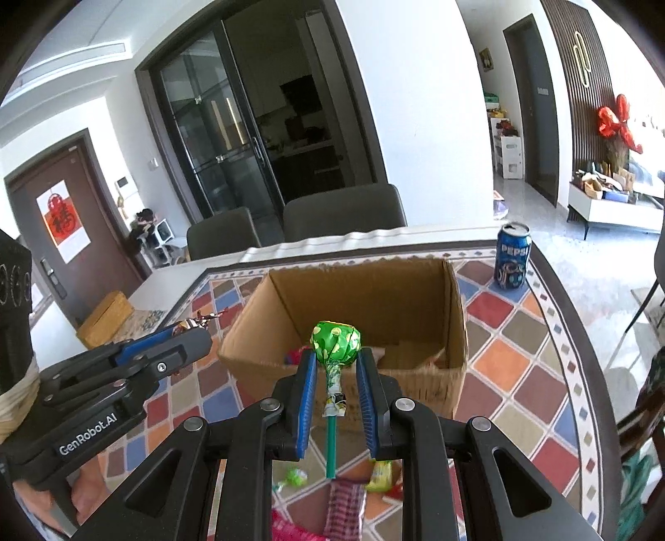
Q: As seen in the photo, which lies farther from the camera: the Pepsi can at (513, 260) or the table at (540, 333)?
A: the Pepsi can
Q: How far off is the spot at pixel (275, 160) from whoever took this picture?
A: 3249 millimetres
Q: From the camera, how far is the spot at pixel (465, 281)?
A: 440 millimetres
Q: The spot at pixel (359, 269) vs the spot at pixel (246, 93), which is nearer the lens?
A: the spot at pixel (359, 269)
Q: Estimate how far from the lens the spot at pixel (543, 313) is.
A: 320 millimetres
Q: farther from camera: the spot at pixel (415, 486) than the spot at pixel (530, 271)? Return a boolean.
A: false
